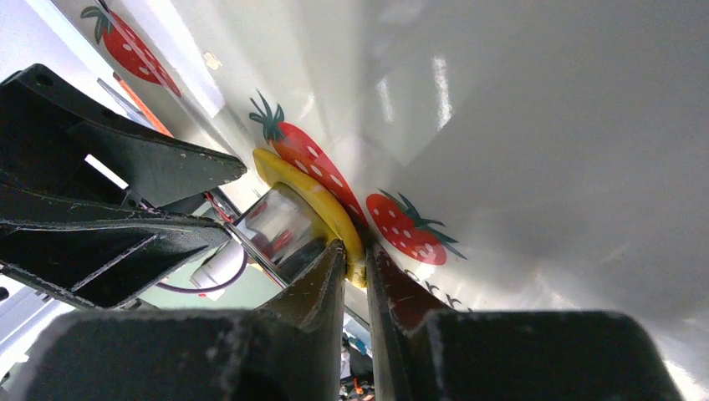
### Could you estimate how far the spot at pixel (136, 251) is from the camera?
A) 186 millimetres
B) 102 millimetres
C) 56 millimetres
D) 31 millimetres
A)

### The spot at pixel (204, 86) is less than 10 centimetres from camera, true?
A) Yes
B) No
B)

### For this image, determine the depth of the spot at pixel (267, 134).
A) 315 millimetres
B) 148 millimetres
B)

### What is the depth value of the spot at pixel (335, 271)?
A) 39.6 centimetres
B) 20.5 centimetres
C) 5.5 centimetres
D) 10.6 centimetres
D)

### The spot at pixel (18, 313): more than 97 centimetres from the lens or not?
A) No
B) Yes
A)

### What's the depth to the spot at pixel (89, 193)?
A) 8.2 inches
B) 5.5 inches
A)

